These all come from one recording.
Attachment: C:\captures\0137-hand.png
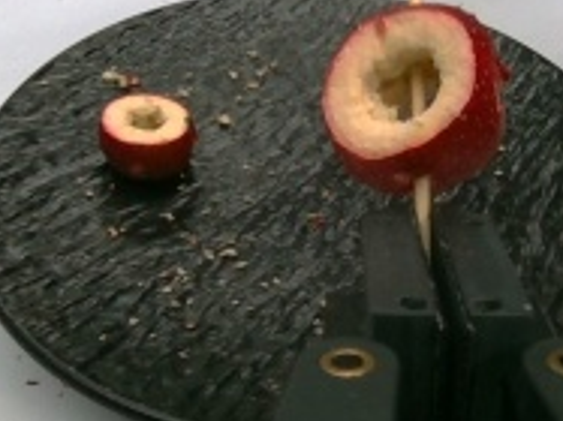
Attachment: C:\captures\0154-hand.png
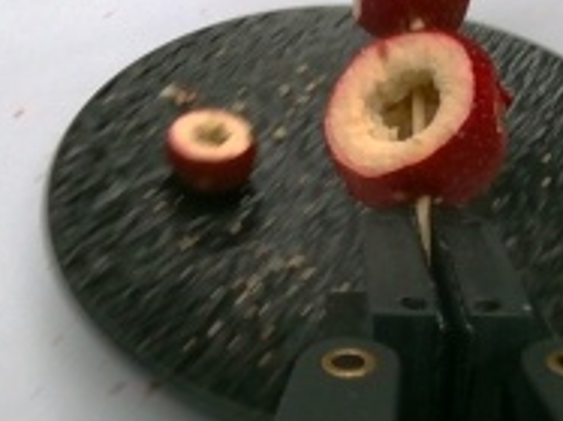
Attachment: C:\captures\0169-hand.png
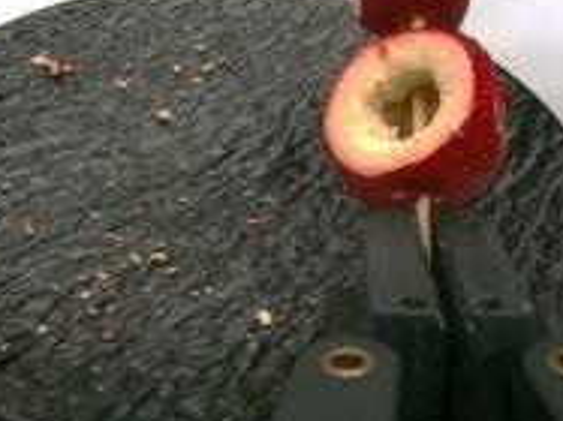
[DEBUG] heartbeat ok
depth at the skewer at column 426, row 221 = 9.8 cm
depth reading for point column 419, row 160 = 9.4 cm
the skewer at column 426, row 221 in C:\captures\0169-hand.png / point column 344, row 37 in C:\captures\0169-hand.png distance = 17.9 cm
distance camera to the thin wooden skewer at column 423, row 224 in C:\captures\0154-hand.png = 9.4 cm
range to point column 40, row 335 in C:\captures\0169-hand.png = 15.2 cm
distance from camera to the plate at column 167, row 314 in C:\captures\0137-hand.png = 17.4 cm
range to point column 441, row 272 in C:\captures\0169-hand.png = 8.6 cm
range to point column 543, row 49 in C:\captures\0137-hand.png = 29.8 cm
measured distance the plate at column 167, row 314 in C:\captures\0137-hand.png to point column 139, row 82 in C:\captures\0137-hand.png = 10.7 cm
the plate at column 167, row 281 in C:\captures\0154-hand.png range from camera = 18.9 cm
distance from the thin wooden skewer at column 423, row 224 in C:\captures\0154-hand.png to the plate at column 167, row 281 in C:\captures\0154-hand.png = 10.9 cm
